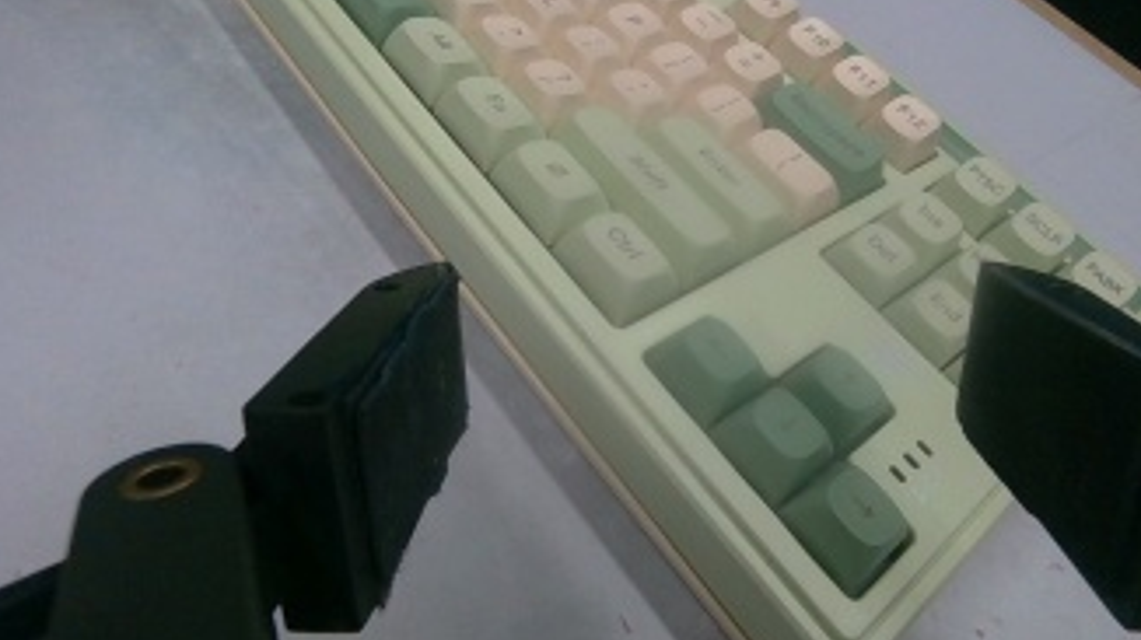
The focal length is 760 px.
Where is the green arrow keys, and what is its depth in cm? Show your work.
Pixel: (789, 431)
Edges: (713, 318), (907, 543)
Span in the image = √((907 - 713)² + (543 - 318)²) = 297 px
Real span ≈ 5.4 cm
Depth = focal length × real span / span in the image = 760 × 5.4 / 297 = 13.8 cm
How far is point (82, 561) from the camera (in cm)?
5.5
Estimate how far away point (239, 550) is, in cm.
5.6
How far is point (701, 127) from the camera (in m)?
0.187
